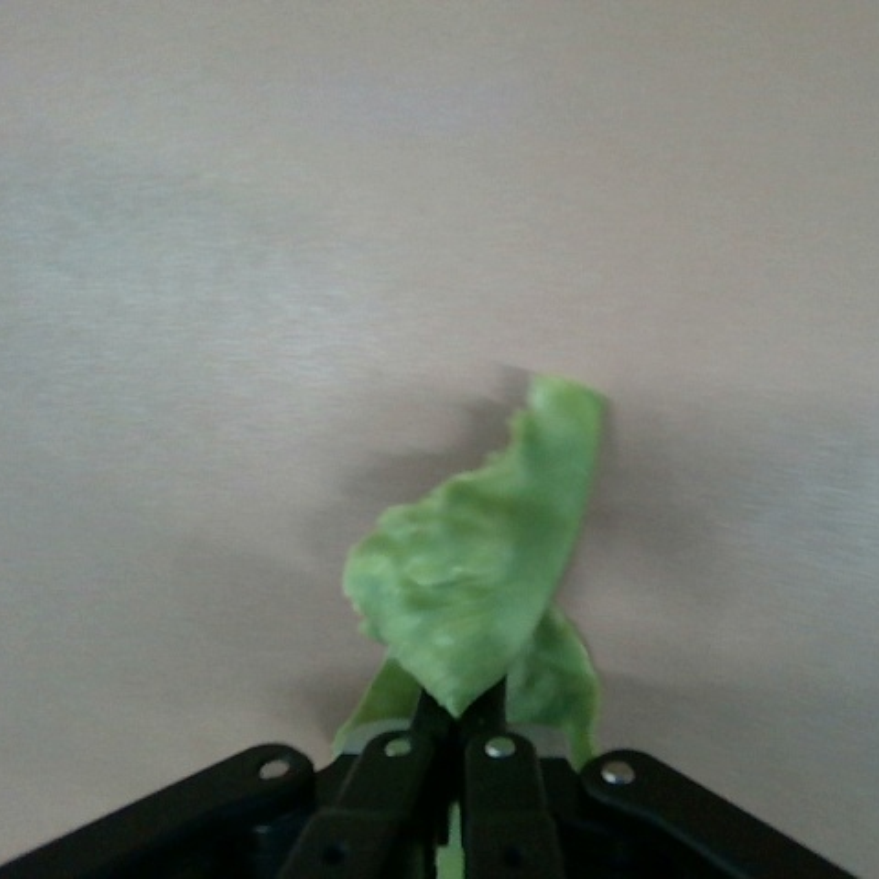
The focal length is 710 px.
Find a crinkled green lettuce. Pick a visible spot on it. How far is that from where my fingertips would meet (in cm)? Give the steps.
Where the fingertips would meet: at (466, 715), depth ≈ 16.4 cm
Crinkled green lettuce: at (455, 575), depth ≈ 14.0 cm
Ahead = object depth - fingertip depth = 14.0 - 16.4 = -2.4 cm
Right of the fingertips ≈ -0.1 cm
Down from the fingertips ≈ -3.7 cm
Distance = √(ahead² + right² + down²) = √((-2.4)² + (-0.1)² + (-3.7)²) = 4.4 cm
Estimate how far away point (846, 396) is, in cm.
15.8
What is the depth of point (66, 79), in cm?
15.2
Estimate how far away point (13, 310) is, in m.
0.156
